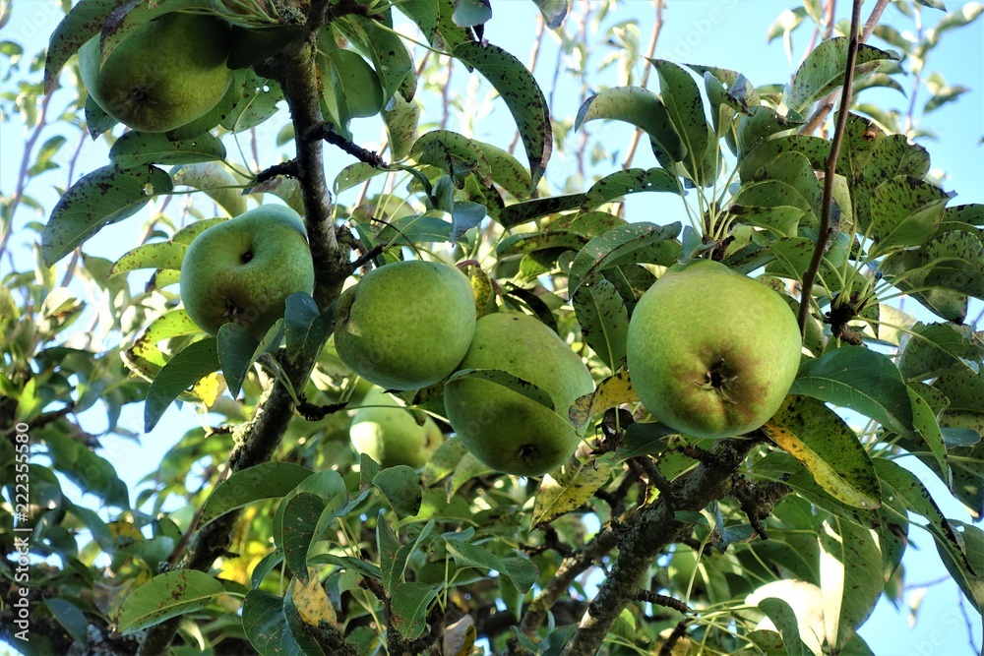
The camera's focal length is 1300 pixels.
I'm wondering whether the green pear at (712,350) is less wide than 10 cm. Yes
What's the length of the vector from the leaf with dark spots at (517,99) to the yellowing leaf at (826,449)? 21.1 cm
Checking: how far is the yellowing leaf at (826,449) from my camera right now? 55.3 cm
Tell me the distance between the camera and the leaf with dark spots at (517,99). 60.0 cm
